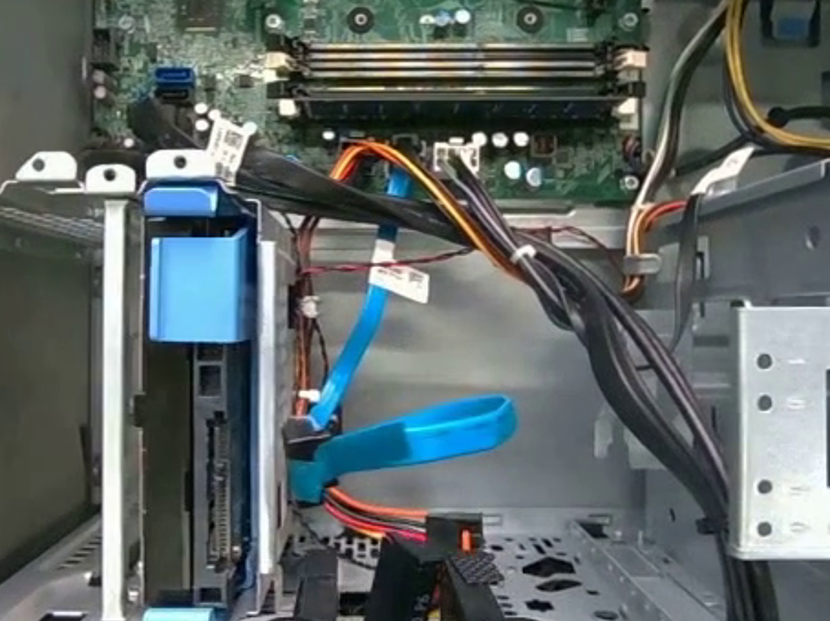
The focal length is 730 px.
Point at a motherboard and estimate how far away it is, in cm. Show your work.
Location: (328, 2)
Endpoints: (95, 30), (646, 30)
Span in pixels = 646 - 95 = 551 px
True span ≈ 24.1 cm
Depth = focal length * true span / span in pixels = 730 * 24.1 / 551 = 31.9 cm
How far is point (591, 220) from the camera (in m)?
0.33
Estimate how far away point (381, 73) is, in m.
0.31
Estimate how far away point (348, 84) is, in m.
0.31
